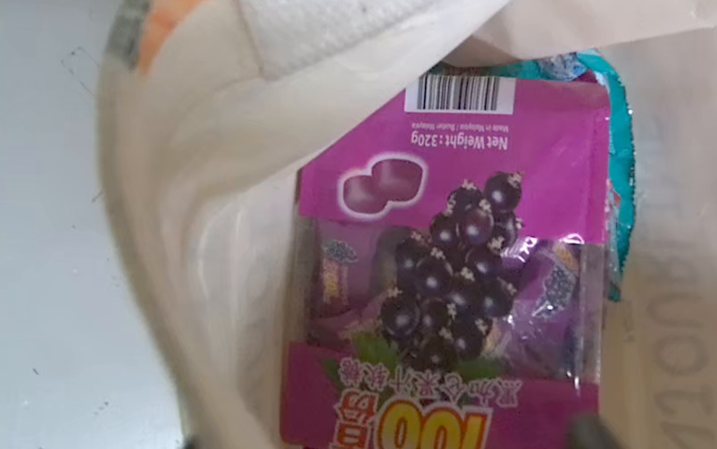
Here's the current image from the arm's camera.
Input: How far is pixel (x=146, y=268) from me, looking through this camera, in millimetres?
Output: I'd estimate 84 millimetres.
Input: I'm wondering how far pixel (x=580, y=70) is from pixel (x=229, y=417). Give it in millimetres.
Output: Roughly 163 millimetres in a straight line.
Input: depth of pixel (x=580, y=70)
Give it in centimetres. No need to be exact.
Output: It's 19 centimetres away.
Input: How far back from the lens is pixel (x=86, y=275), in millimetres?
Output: Its depth is about 324 millimetres.
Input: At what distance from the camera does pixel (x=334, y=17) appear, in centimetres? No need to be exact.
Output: Looks like 9 centimetres.
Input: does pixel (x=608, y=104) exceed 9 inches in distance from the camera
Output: no
